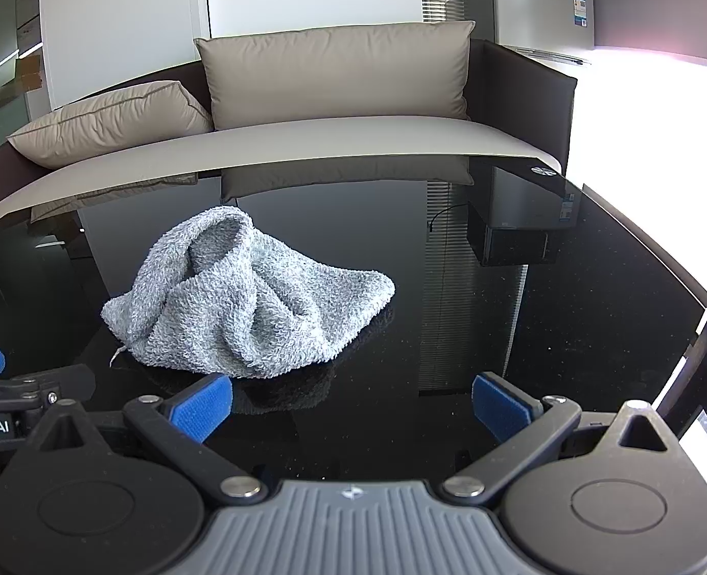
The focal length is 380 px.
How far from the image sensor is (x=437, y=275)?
0.919 feet

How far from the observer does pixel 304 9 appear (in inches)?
48.76

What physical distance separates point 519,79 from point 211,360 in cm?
108.0

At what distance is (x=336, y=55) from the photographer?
3.527 feet

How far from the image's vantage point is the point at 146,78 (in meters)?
1.26

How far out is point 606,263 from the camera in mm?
278

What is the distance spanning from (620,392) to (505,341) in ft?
0.26

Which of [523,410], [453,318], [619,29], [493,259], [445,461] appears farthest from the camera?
[619,29]

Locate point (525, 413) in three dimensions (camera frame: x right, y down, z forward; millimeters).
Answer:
(47, 34, 92)

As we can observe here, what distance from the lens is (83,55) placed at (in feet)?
4.17

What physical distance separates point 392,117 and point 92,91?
1.52 m

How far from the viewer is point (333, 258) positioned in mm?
310

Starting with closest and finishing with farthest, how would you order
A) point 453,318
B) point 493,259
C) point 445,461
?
1. point 445,461
2. point 453,318
3. point 493,259

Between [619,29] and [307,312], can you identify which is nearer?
[307,312]

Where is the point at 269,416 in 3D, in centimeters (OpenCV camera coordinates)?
(-4.3, 6.6, 18.3)

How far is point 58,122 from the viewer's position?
1098mm

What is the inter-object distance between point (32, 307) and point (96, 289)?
3.57 inches

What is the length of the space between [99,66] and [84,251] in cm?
167.0

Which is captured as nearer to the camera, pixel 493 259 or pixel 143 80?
pixel 493 259

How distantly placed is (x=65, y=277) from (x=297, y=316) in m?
0.32

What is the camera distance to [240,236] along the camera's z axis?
205 millimetres

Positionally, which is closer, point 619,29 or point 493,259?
point 493,259

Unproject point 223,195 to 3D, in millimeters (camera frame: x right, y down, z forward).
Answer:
(-172, -122, 474)
